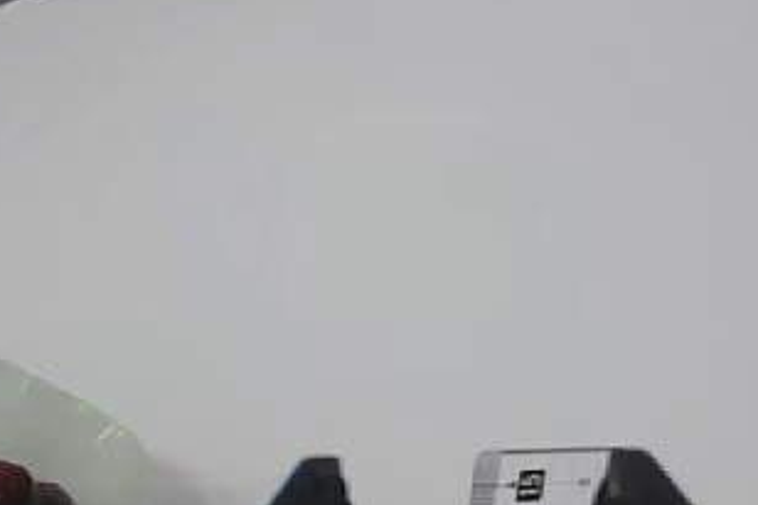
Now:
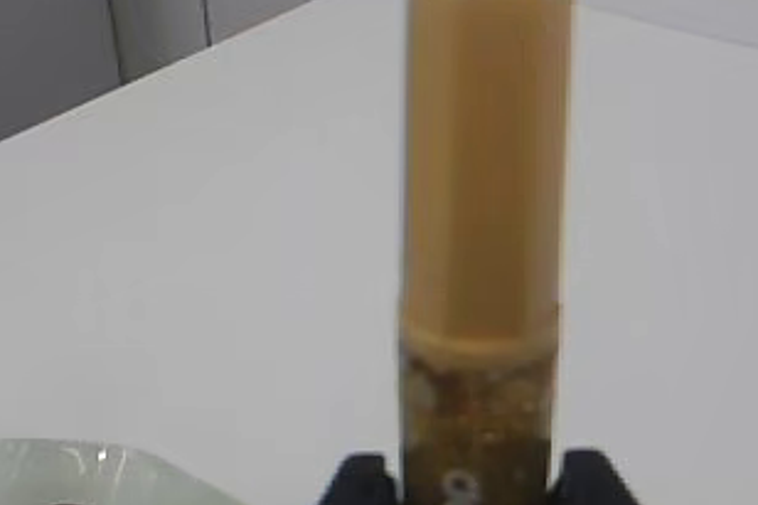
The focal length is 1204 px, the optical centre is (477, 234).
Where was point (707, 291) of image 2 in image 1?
[652, 202]
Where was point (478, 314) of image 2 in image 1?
moved
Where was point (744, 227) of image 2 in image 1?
[693, 139]
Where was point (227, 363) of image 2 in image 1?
[102, 276]
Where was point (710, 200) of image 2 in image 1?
[655, 113]
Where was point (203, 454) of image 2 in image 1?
[64, 371]
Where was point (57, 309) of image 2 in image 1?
out of view
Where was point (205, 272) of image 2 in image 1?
[85, 183]
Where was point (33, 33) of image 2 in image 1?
out of view
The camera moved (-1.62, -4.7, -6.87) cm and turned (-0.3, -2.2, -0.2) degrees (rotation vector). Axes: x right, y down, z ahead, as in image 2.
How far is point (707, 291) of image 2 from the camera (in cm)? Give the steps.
In image 1: (652, 202)
Lens distortion: small
With the camera's turn undone = (652, 202) rotated by (0.3, 2.2, 0.2) degrees = (700, 196)
Parallax in y = 196 − 291 = -95 px
Pixels from centre = 196 − 234 = -38 px
Depth = (focal length × move down − pixels from centre × move ahead) ÷ parallax = (1204 × (-4.7) − (-38) × (-6.87)) ÷ (-95) = (-5658.8 − 261.06) ÷ (-95) = -5919.86 ÷ (-95) = 62.3 cm
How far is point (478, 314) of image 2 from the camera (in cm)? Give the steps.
In image 1: it moved, so can't triangulate
Depth by eye ≈ 9.6 cm
